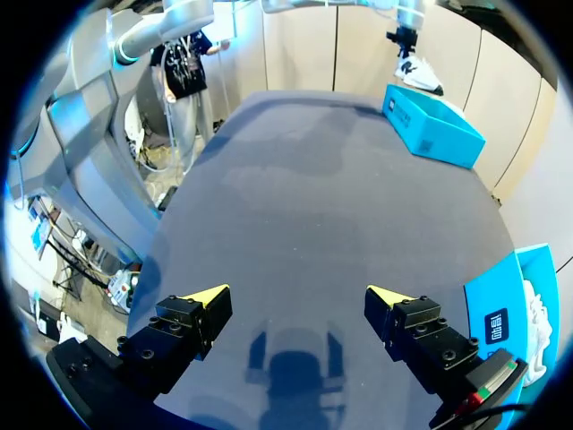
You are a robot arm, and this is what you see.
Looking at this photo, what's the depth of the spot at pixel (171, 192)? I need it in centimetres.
96.5
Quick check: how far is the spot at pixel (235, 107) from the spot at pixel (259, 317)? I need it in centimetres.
241.2
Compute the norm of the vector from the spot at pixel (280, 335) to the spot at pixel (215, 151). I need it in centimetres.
49.4
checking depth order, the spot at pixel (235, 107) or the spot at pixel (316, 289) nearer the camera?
spot at pixel (316, 289)
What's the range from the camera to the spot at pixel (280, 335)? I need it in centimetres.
22.8
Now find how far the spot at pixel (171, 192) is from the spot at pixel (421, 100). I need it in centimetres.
144.5
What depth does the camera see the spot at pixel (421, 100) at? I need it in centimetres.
59.5
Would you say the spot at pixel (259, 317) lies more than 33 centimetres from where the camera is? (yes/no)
no
